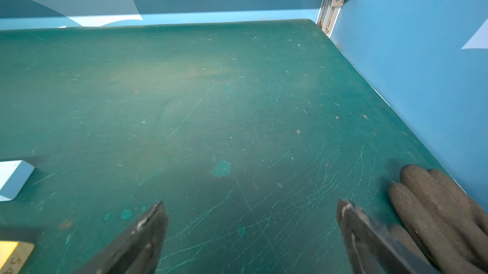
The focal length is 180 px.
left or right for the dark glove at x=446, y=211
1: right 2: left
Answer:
1
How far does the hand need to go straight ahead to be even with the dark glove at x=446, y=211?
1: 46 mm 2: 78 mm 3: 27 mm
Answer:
1
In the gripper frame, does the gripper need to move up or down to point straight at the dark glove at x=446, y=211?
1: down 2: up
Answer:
1
